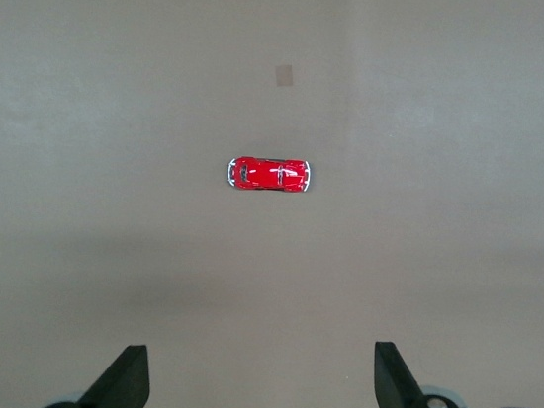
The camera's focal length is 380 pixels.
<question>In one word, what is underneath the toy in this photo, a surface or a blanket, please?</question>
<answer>Surface</answer>
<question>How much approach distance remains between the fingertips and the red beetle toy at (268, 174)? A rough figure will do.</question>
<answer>382 millimeters.</answer>
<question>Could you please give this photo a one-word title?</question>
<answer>Car</answer>
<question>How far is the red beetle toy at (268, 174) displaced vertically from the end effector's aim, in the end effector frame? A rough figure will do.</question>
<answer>Up: 73 millimeters.</answer>
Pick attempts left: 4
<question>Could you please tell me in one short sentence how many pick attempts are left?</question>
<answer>There are 4 pick attempts left.</answer>
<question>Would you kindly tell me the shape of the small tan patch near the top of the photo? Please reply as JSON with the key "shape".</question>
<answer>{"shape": "square"}</answer>
